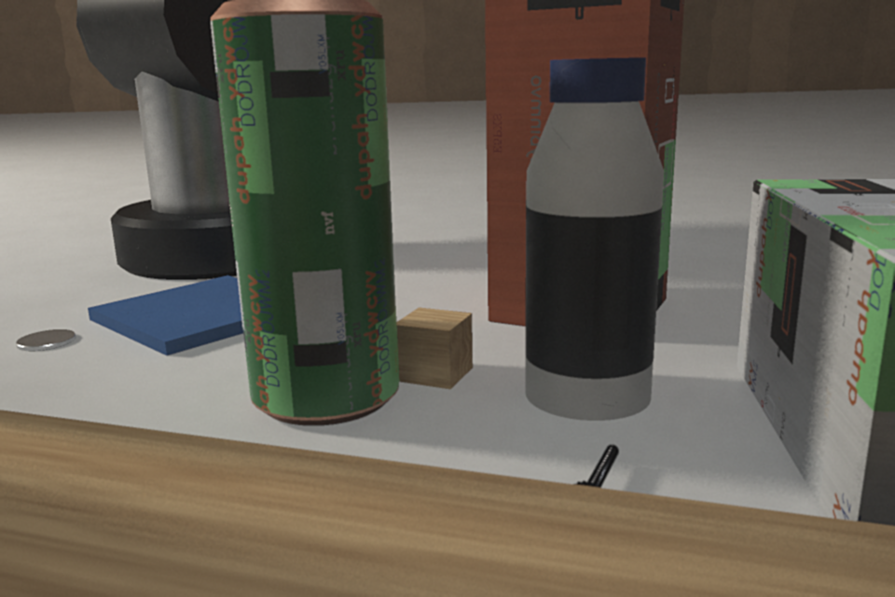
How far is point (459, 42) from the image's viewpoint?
10.007 ft

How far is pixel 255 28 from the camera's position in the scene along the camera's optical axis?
0.217 m

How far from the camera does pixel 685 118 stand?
1.750 metres

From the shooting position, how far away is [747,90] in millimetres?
3244

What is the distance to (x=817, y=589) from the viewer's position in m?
0.144

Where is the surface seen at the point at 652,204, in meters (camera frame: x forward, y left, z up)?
(0.240, -0.064, 0.029)

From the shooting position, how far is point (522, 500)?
176 mm

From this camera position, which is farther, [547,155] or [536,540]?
[547,155]

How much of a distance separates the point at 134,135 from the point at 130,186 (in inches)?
33.88

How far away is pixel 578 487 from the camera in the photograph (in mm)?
181

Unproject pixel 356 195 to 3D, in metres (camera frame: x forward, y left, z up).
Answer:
(0.236, 0.028, 0.032)

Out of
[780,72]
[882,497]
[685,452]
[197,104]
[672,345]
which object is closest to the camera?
[882,497]

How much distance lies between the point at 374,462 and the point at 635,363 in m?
0.101

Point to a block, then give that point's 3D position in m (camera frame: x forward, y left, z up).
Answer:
[434, 347], at (0.279, 0.005, -0.018)

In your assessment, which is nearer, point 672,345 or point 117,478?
point 117,478

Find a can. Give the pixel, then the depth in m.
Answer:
(309,203), 0.230 m

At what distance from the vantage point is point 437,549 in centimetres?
15.9

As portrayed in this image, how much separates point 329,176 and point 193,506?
10.2cm

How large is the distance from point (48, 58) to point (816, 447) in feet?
10.741
